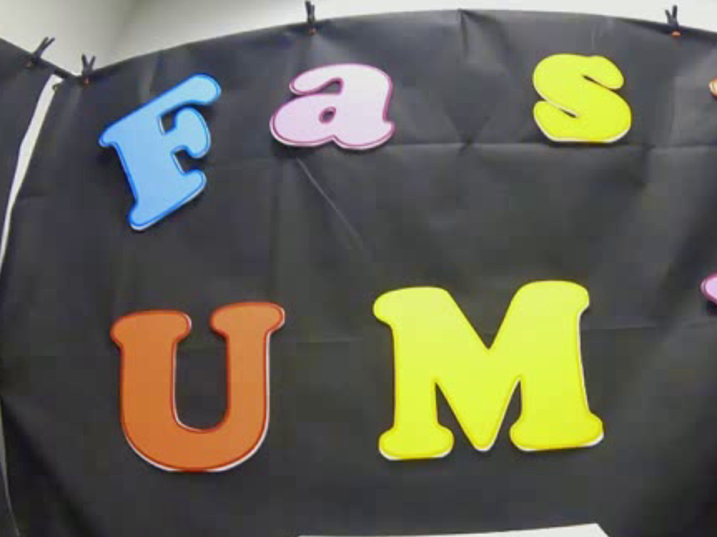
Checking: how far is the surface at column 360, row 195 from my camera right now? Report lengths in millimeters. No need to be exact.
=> about 865 millimeters
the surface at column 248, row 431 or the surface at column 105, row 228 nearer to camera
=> the surface at column 248, row 431
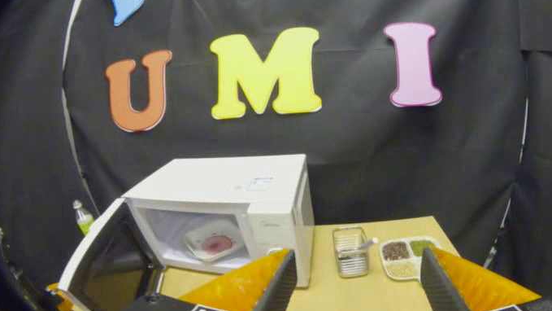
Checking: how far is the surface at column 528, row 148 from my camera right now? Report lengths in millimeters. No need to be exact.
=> about 591 millimeters
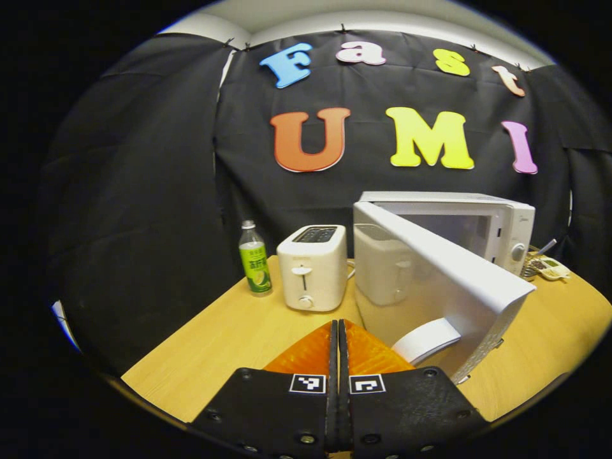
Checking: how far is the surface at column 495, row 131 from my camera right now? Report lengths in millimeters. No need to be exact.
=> about 466 millimeters
